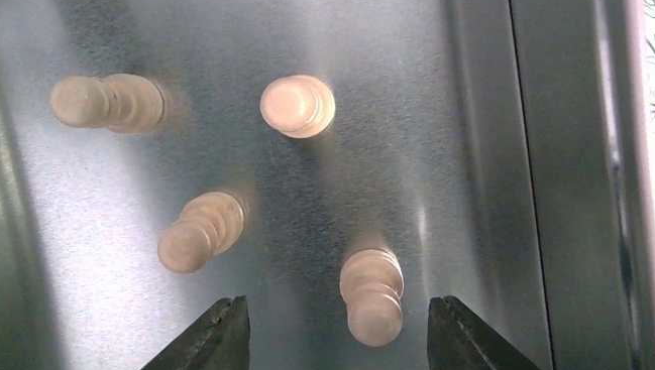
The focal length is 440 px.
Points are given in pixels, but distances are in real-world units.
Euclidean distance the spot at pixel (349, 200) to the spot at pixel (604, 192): 0.067 metres.
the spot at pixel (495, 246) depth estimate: 0.118 metres.
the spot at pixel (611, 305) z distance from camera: 0.118 metres.
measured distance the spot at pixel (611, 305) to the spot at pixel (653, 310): 0.013 metres.
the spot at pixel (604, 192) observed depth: 0.113 metres.
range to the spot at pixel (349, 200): 0.118 metres.
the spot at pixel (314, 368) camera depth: 0.128 metres.
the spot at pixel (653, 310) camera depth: 0.119 metres.
